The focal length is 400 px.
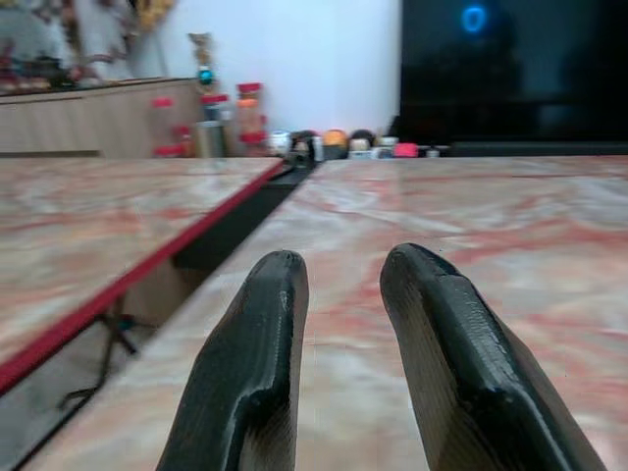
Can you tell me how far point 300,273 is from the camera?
9.2 cm

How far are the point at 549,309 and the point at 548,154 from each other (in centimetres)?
89.0

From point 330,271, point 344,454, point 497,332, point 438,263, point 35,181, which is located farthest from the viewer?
point 35,181

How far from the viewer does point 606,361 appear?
23.4 centimetres

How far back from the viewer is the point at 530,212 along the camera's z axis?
1.485 feet

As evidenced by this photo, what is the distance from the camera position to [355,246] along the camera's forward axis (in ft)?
1.335

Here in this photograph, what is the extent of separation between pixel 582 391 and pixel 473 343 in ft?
0.680

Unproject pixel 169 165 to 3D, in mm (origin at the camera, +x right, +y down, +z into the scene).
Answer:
(-331, -158, 879)

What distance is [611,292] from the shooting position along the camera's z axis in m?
0.297

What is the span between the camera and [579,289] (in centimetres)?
30.3

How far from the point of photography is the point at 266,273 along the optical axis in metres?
0.083

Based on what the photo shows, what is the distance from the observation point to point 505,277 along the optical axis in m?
0.329

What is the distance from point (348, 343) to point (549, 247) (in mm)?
230

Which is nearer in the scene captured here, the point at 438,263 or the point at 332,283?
the point at 438,263

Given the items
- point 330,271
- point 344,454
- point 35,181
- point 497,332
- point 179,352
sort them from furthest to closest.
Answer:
point 35,181 > point 330,271 > point 179,352 > point 344,454 > point 497,332

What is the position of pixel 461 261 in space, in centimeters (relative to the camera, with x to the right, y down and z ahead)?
(12.9, 2.2, 35.9)

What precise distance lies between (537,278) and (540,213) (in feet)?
0.507

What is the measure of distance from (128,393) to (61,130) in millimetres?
1106

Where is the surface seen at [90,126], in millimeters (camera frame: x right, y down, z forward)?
(-607, -294, 1052)

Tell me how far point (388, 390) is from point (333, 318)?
0.077 m

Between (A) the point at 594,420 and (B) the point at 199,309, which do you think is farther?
(B) the point at 199,309

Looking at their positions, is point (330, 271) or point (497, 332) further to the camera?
point (330, 271)

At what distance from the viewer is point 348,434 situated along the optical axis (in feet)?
0.661
